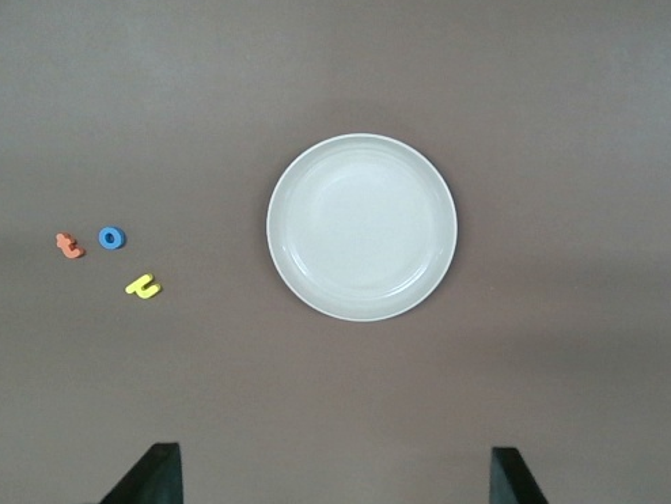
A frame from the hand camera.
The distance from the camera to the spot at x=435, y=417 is 61.1 cm.
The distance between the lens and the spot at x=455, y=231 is 54.3 cm.
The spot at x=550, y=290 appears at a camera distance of 56.6 cm.
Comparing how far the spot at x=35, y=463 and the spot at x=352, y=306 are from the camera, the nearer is the spot at x=352, y=306.
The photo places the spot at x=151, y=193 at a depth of 59.2 cm.
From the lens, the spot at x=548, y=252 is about 55.8 cm away.
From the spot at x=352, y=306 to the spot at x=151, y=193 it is 25.2 cm.
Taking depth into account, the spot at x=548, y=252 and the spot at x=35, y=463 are 67.7 cm apart.
